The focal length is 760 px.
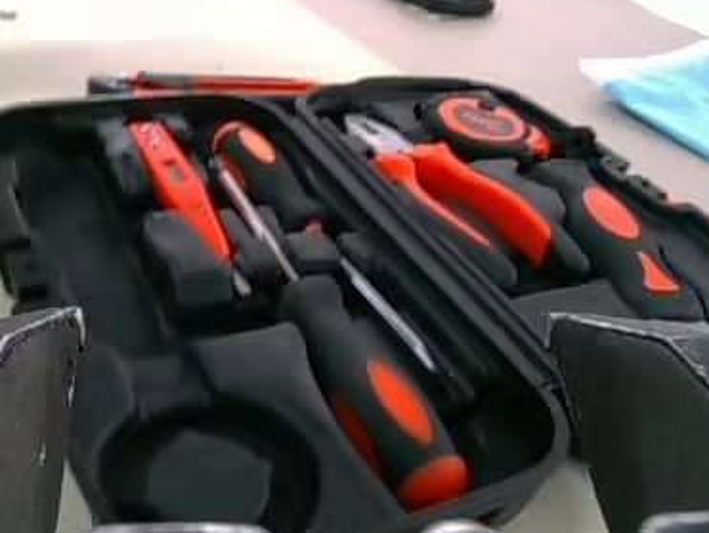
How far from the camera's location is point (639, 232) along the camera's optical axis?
0.322 meters

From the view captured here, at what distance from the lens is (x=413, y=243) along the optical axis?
0.283 metres

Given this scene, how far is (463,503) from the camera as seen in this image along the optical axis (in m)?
0.184

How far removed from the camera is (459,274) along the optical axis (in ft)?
0.882

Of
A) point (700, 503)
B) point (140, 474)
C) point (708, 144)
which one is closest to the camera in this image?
point (700, 503)

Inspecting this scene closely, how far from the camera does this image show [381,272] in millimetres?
277

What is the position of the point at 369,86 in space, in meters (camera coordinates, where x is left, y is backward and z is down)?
(-0.007, -0.403, -0.094)

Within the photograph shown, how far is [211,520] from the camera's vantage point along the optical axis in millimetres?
181

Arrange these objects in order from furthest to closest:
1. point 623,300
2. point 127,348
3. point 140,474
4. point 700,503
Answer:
point 623,300, point 127,348, point 140,474, point 700,503

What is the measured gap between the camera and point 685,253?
0.327 m

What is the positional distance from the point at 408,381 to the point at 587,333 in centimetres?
13.0

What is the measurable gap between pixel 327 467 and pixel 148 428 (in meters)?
0.049

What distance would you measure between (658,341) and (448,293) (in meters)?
0.178

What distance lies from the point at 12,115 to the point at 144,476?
0.622 feet

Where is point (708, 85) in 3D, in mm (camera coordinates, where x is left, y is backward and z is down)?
(-245, -564, -126)

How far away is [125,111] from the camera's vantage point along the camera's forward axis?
0.334 meters

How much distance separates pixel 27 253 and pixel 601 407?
0.194m

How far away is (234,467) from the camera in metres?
0.194

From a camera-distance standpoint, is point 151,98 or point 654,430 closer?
point 654,430

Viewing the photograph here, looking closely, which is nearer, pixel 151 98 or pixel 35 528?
pixel 35 528

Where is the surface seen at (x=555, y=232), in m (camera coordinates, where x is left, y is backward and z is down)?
(-0.077, -0.305, -0.013)

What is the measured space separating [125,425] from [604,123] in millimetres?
418

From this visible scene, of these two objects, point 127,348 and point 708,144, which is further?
point 708,144
